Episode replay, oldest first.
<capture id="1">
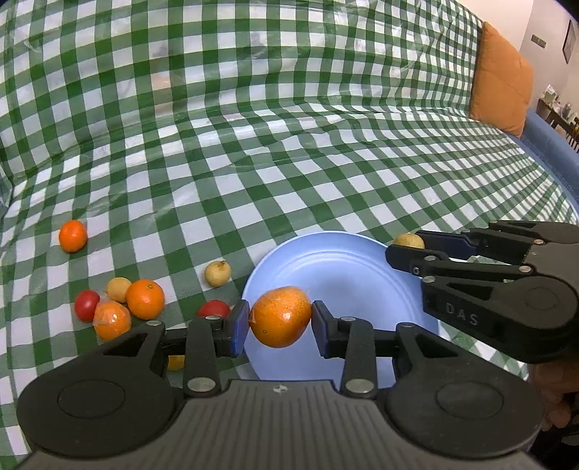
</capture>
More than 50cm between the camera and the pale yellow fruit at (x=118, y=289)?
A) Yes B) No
B) No
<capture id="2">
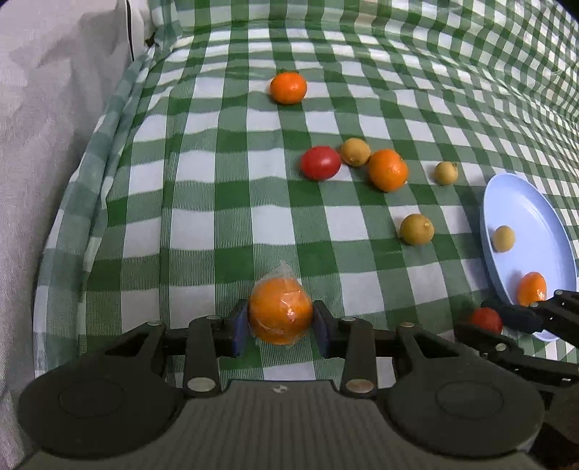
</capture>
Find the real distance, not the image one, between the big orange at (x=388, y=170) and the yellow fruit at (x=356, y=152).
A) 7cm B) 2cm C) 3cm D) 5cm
C) 3cm
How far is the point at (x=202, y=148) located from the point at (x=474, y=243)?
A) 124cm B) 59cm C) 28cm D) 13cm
C) 28cm
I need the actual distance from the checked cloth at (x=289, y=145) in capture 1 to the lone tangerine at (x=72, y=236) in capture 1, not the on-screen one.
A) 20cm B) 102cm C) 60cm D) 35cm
D) 35cm
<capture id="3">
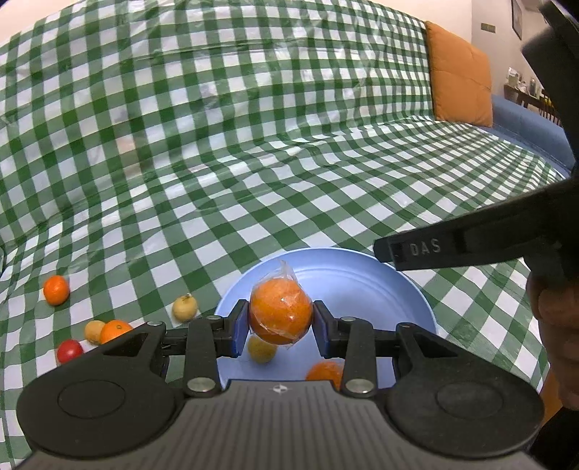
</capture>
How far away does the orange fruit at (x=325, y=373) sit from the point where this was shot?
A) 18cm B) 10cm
A) 18cm
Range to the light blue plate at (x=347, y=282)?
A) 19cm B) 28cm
B) 28cm
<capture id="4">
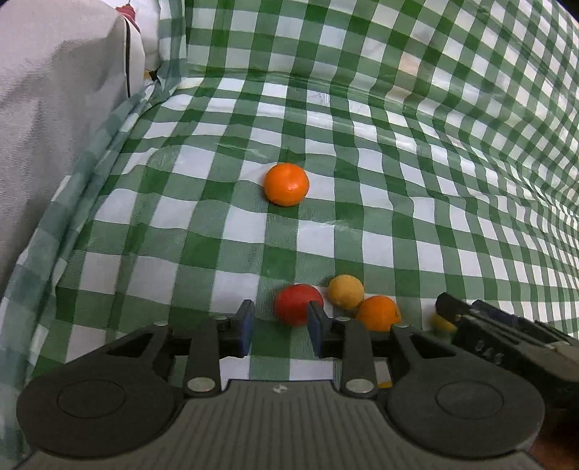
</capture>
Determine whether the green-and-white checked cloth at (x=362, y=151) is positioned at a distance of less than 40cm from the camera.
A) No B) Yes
B) Yes
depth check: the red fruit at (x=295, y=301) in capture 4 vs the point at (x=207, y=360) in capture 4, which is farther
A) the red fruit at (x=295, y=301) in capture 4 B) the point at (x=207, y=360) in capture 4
A) the red fruit at (x=295, y=301) in capture 4
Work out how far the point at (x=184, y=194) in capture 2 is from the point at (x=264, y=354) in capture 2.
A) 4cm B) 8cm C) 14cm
C) 14cm
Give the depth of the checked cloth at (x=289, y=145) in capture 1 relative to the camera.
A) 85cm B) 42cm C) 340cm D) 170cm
B) 42cm
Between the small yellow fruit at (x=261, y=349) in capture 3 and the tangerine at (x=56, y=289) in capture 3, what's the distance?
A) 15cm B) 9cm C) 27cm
C) 27cm
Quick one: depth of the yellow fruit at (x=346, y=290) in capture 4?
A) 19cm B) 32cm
A) 19cm
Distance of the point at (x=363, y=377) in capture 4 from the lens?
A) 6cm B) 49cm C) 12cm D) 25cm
A) 6cm
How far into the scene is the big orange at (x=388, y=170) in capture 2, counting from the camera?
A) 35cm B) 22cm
B) 22cm
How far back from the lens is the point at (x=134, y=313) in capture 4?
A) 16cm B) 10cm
A) 16cm
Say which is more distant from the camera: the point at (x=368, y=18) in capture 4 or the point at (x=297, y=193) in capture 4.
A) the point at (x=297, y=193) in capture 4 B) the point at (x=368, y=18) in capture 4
B) the point at (x=368, y=18) in capture 4
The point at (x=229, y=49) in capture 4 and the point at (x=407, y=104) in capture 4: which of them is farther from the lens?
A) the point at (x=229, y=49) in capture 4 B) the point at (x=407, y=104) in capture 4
B) the point at (x=407, y=104) in capture 4
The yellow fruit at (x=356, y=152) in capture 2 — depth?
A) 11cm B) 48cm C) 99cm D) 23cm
D) 23cm
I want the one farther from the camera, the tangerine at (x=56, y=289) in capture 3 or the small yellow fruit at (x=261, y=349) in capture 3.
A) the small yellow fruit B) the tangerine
B) the tangerine
